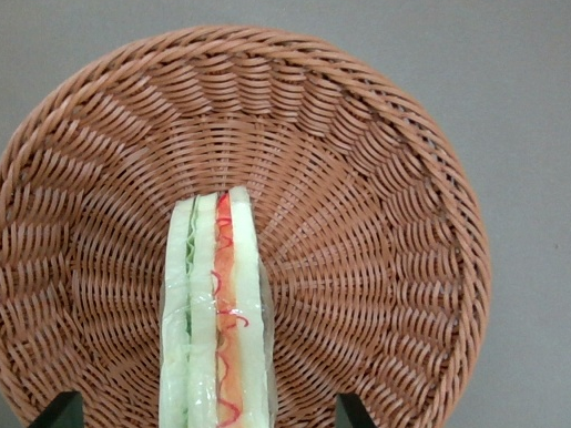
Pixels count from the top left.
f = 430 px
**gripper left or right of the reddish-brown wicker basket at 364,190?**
left

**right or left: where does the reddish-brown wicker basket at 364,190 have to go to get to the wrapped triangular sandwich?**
left

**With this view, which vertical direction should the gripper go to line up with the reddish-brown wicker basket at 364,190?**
up

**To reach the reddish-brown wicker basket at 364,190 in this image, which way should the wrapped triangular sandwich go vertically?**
up

